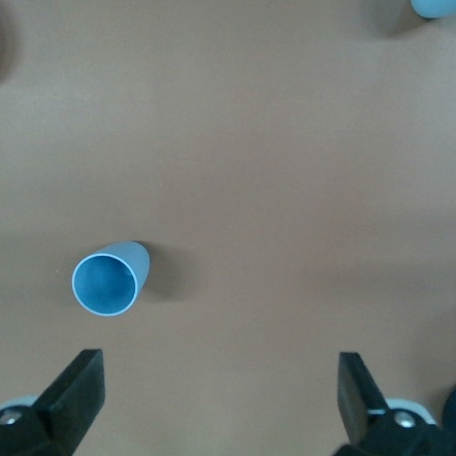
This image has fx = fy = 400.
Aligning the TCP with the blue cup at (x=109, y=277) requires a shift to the left.
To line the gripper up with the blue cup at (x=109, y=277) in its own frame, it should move 18 centimeters to the left and 7 centimeters down.
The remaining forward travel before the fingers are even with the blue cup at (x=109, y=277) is 37 centimeters.
